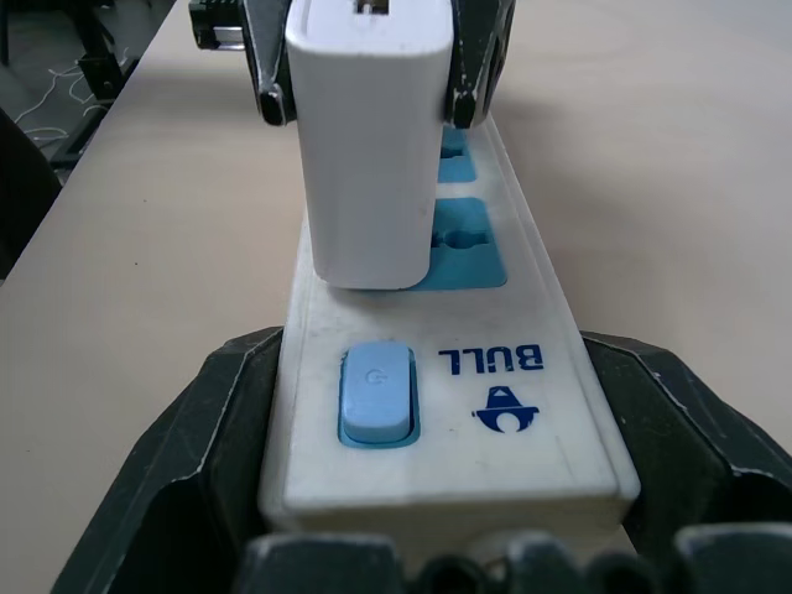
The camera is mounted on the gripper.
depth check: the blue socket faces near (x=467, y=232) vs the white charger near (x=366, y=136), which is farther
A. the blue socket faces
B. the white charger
A.
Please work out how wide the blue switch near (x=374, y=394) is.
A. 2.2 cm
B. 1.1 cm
B.
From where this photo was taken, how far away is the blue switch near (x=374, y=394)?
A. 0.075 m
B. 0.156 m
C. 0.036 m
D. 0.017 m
A.
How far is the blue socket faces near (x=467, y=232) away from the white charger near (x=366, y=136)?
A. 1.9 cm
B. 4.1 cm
B.
